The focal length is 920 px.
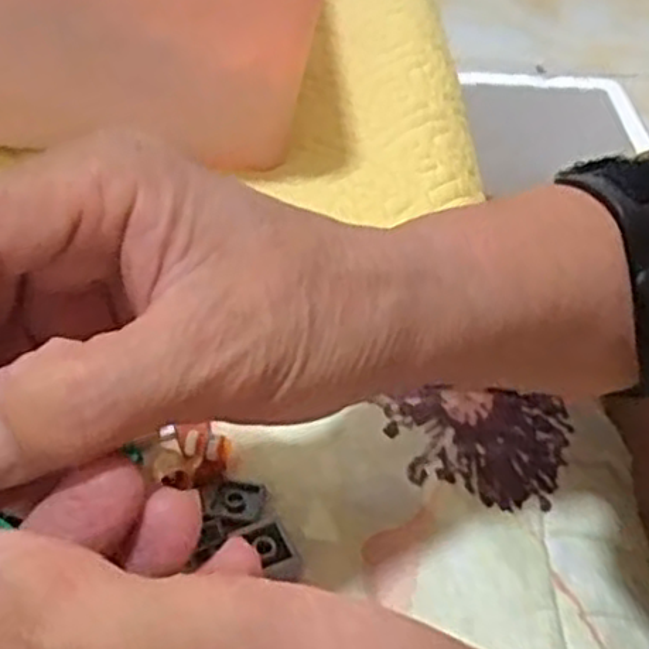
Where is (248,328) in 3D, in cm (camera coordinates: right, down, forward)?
(-1.6, 0.1, 18.7)

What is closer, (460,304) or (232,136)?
(460,304)

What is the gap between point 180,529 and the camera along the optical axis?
0.18m

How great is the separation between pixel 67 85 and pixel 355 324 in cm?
24.4

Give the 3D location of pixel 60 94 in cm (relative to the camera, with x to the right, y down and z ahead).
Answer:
(-11.7, -10.2, 39.3)

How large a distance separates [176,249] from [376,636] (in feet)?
0.33

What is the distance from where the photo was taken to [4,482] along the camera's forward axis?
17.3 centimetres

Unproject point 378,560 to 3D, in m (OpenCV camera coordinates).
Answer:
(0.015, 0.068, 0.271)

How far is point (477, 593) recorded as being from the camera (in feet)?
0.88

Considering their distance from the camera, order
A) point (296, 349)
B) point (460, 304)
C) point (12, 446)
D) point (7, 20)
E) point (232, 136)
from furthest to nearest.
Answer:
1. point (232, 136)
2. point (7, 20)
3. point (460, 304)
4. point (296, 349)
5. point (12, 446)

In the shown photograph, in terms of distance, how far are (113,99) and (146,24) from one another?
0.04 m

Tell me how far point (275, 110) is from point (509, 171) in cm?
63.0

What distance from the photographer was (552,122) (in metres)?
0.98

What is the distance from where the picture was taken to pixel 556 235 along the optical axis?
0.25 m

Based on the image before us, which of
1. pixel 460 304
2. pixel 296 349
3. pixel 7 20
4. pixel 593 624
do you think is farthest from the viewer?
pixel 7 20

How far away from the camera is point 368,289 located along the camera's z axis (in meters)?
0.21

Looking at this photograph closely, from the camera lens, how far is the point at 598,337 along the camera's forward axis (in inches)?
10.14

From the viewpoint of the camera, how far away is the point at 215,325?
7.25 inches

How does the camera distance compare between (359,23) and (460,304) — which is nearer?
(460,304)

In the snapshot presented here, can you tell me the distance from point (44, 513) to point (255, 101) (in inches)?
10.25

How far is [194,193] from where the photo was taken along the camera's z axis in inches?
7.83

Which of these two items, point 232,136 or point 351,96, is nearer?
point 232,136
